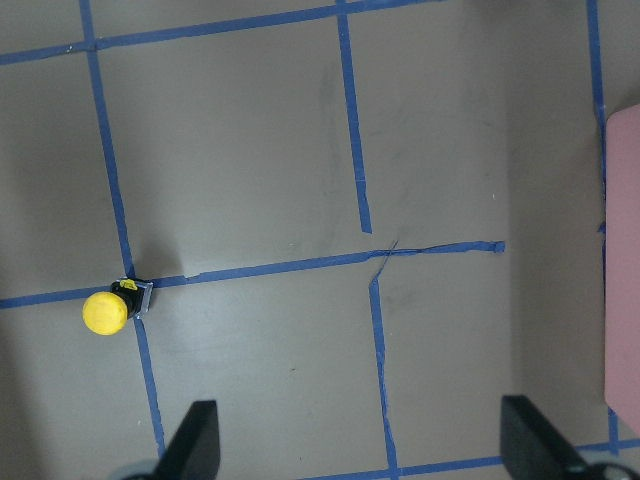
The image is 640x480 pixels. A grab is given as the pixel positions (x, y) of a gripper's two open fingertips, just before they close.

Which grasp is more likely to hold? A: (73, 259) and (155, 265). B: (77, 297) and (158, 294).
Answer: B

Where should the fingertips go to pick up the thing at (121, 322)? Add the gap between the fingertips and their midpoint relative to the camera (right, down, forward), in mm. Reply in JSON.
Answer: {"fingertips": [[100, 278], [135, 333]], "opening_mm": 59, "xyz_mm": [-186, 59, 424]}

